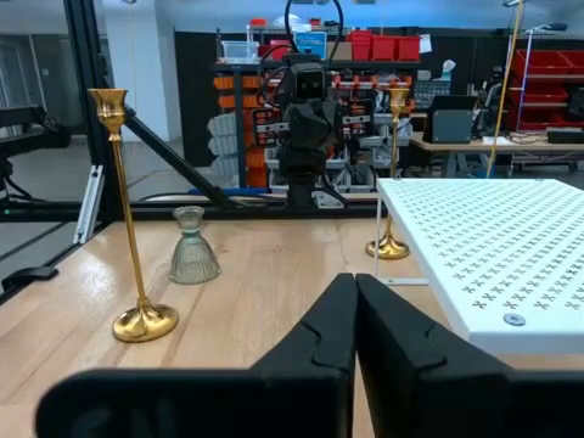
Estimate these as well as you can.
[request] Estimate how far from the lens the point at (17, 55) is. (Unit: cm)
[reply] 433.6 cm
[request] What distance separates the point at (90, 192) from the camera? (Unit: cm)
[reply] 70.9 cm
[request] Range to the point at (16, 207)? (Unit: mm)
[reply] 791 mm
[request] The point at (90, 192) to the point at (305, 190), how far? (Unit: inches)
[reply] 15.2 in
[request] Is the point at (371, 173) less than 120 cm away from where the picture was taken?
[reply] nope
